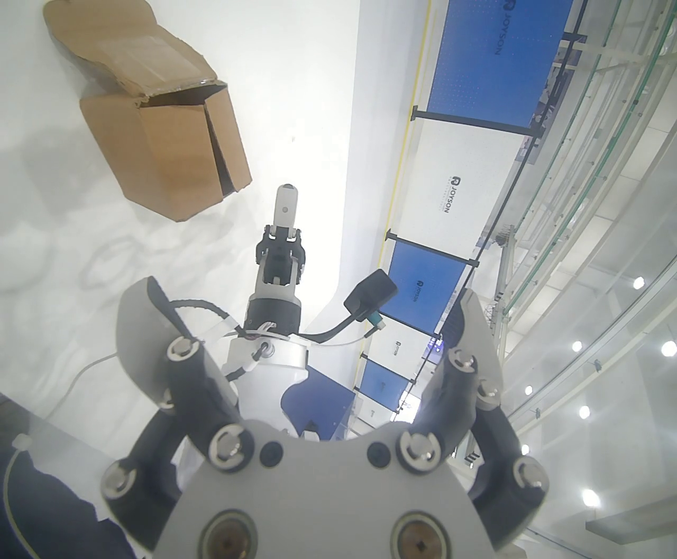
Check: the spot at x=84, y=438 nearer than 500 mm to camera? True or false?
Answer: True.
Does the spot at x=201, y=21 fall at a range of less than 100 mm from the camera? True or false?
Answer: False.
Find the distance between the spot at x=414, y=371 and the camera. In millimeters, please. Leave out the unit.
Answer: 4813
Of the spot at x=398, y=381 and the spot at x=255, y=79, which one is farther from the camera?
Answer: spot at x=398, y=381
What is the distance between the camera and the spot at x=389, y=375? In millimeters, please. Leave out the unit.
Answer: 5275
